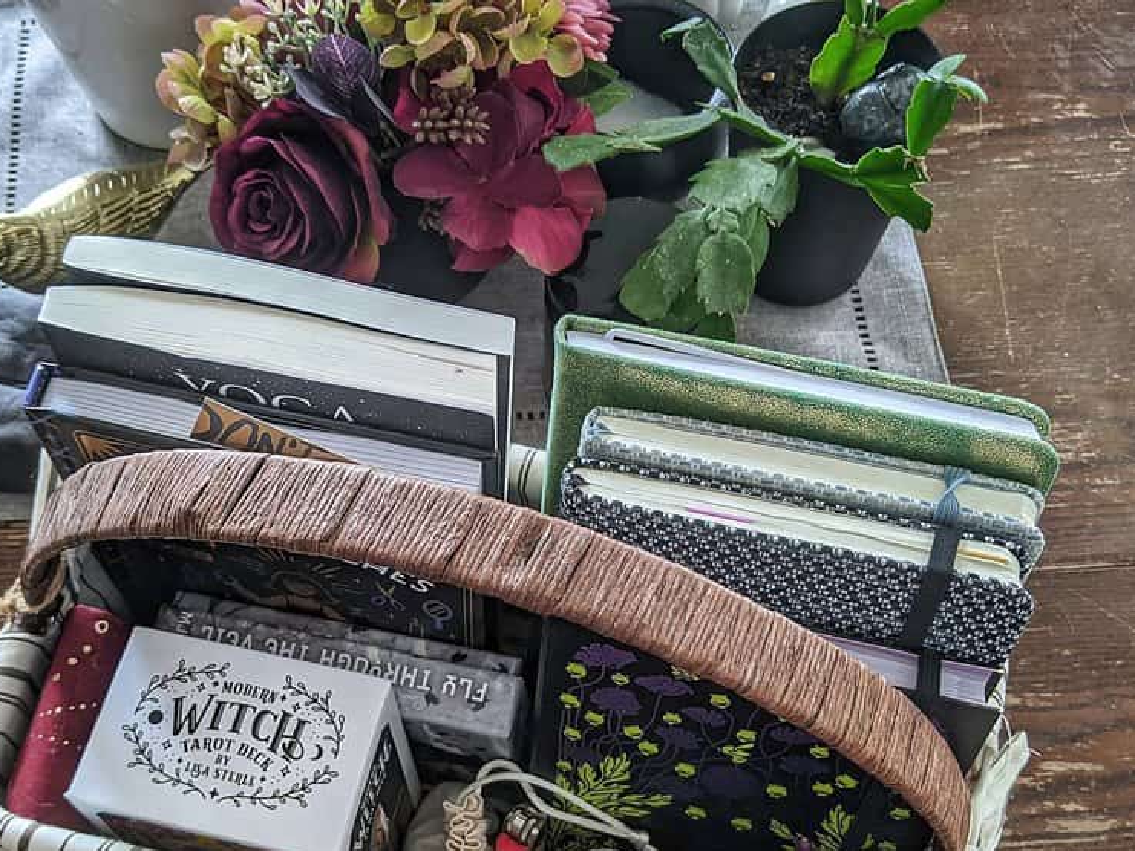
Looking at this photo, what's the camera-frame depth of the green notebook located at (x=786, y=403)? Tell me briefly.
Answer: I'd say 550 mm.
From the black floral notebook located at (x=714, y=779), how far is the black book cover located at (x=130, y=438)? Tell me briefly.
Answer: Close to 217 mm.
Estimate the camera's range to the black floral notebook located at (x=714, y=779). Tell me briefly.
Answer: Roughly 560 mm.
